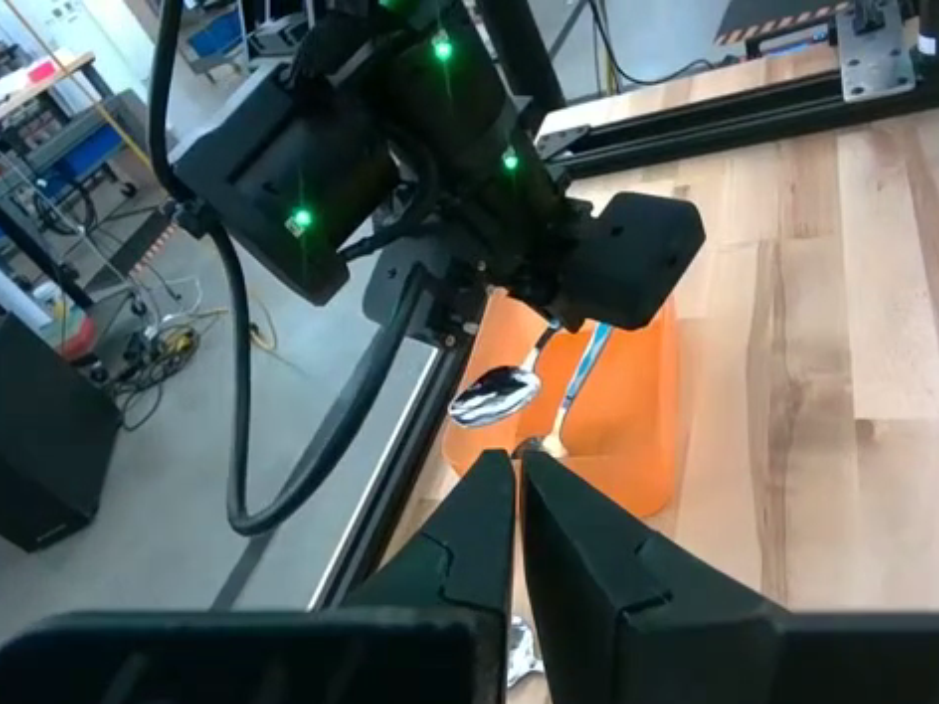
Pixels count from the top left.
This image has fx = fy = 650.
the bin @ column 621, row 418 left or right of hand: right
forward reach from the jaw tips to the bin (centimeters): 29.3
